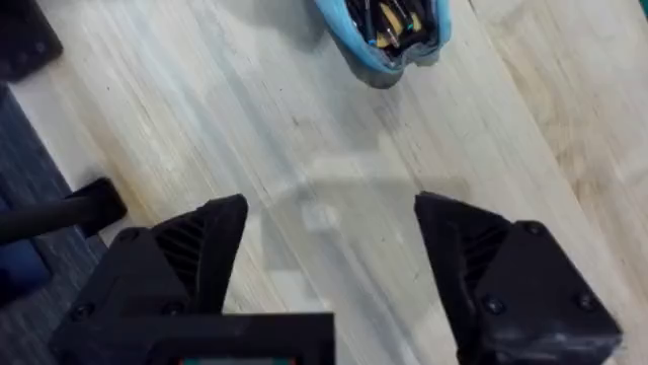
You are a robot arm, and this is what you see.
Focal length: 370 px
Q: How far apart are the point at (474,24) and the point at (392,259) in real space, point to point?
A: I get 249 mm.
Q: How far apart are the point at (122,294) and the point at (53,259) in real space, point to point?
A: I get 1446 mm.
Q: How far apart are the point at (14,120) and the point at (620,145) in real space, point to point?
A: I get 1602 mm.
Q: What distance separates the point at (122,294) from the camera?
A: 116 mm, roughly.
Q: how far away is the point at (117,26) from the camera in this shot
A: The camera is 374 mm from the point at (117,26).
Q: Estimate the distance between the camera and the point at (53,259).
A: 1249 mm from the camera.
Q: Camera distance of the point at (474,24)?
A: Approximately 367 mm.
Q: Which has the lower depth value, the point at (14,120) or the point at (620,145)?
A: The point at (620,145) is the nearer one.
